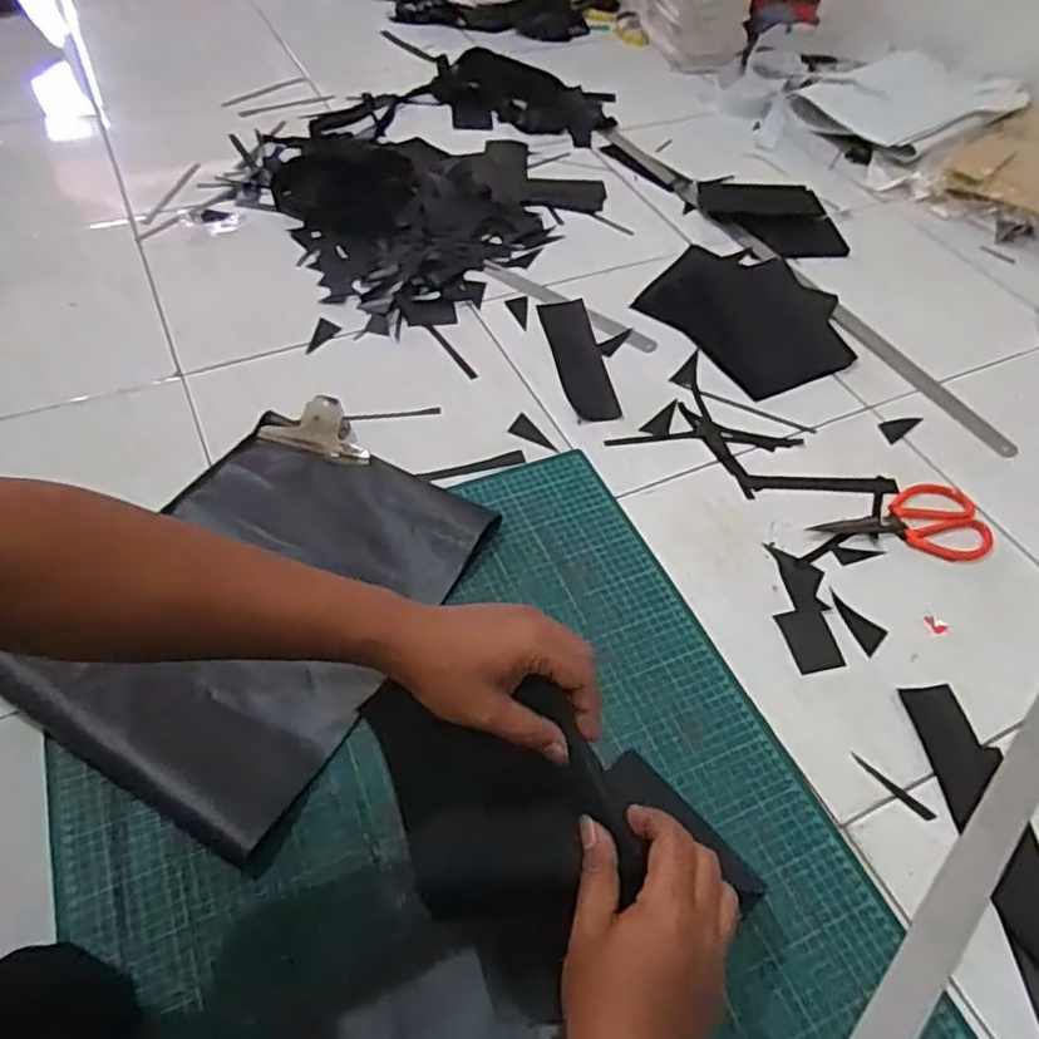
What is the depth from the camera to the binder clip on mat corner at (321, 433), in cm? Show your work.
Opposite edges: (259, 427), (370, 460)
Physical span across the line of sight ≈ 13.6 cm
Span in pixels = sqrt((370 - 259)^2 + (460 - 427)^2) = 116 px
Focal length ≈ 740 px
Distance = focal length * physical span / span in pixels = 740 * 13.6 / 116 = 86.8 cm
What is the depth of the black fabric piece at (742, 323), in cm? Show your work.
Opposite edges: (687, 248), (846, 369)
Physical span across the line of sight ≈ 29.4 cm
Span in pixels = sqrt((846 - 687)^2 + (369 - 248)^2) = 200 px
Distance = focal length * physical span / span in pixels = 740 * 29.4 / 200 = 108.8 cm
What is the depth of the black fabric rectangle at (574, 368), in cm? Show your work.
Opposite edges: (559, 303), (600, 421)
Physical span across the line of sight ≈ 17.2 cm
Span in pixels = sqrt((600 - 559)^2 + (421 - 303)^2) = 125 px
Distance = focal length * physical span / span in pixels = 740 * 17.2 / 125 = 101.8 cm
